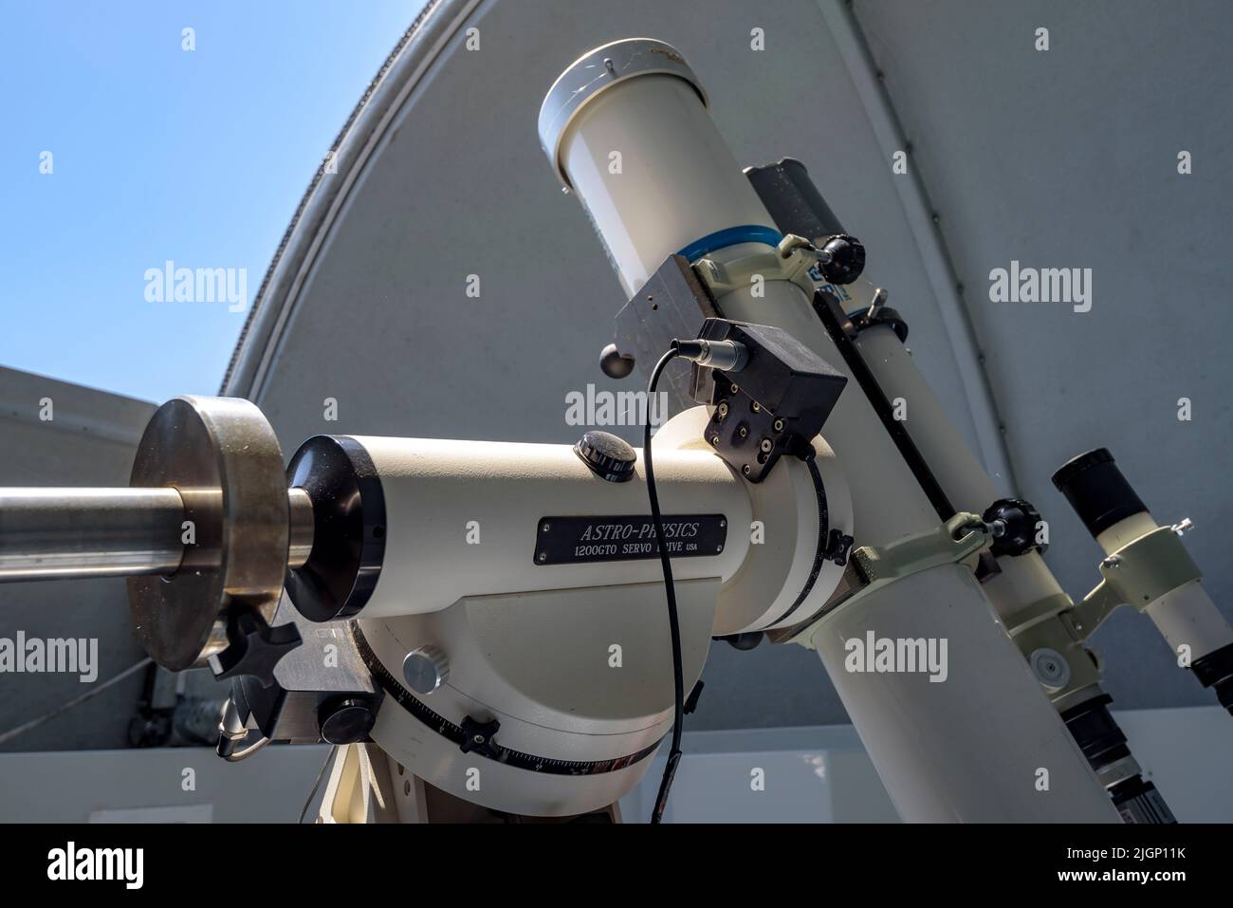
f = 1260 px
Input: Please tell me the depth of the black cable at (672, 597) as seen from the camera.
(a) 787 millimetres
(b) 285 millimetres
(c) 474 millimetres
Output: (a) 787 millimetres
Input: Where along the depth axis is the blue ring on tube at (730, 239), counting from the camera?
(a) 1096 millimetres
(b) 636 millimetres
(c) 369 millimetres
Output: (a) 1096 millimetres
